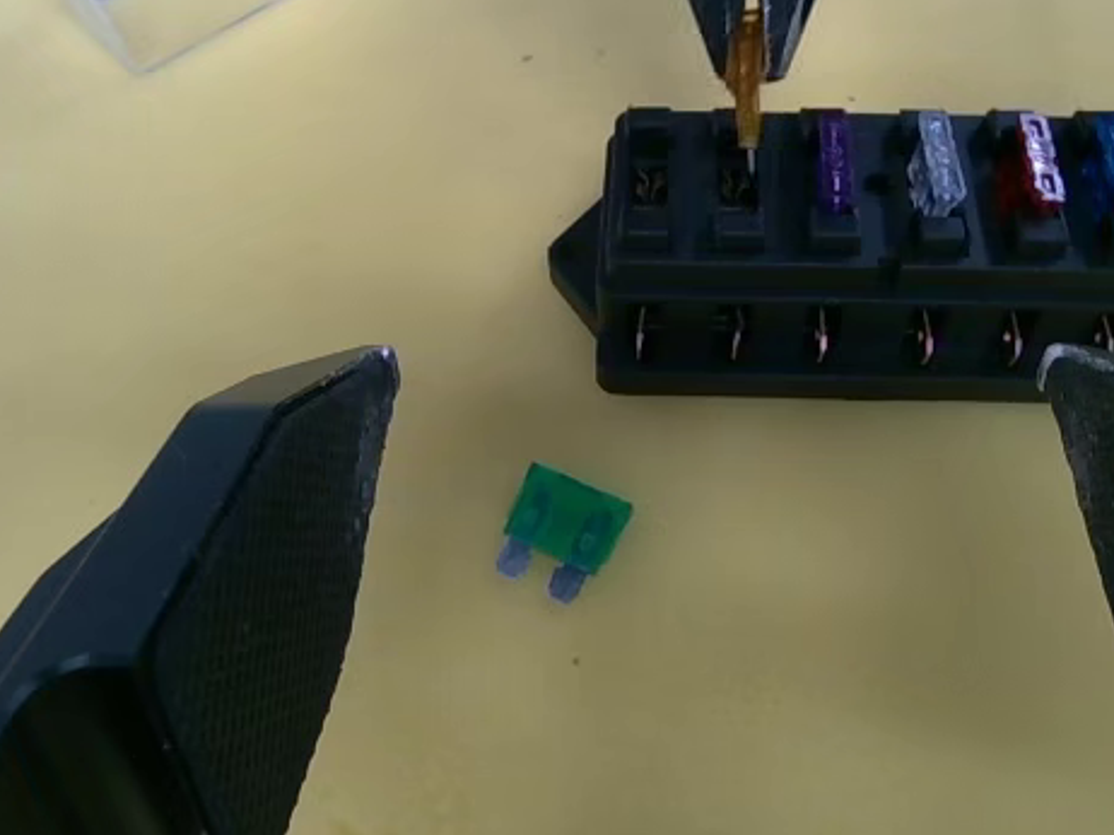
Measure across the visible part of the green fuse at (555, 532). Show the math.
Physical size ≈ 1.7 cm
Endpoints: (512, 511), (607, 559)
Size in pixels = √((607 - 512)² + (559 - 511)²) = 106 px
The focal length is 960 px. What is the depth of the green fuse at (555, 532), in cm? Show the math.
Distance = focal length · physical size / size in pixels = 960 · 1.7 / 106 = 15.4 cm
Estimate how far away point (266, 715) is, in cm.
6.9
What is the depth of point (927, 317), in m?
0.17
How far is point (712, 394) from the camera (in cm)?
17.6
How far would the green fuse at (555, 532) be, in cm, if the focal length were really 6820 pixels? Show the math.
Distance = focal length · physical size / size in pixels = 6820 · 1.7 / 106 = 109.4 cm
